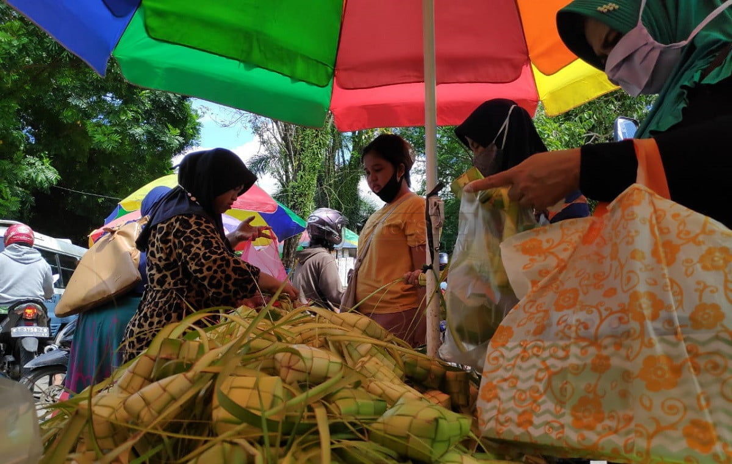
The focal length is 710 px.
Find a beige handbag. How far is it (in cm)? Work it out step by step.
Position in the image: (104, 271)
Endpoints: (63, 317), (146, 218)
Size in the image = sqrt((146 - 63)^2 + (317 - 218)^2) = 129 px
True size: about 52.5 cm
Distance = focal length * true size / size in the image = 710 * 52.5 / 129 = 289.0 cm
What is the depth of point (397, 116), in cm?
311.1
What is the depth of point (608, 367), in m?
1.29
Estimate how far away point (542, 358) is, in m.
1.33
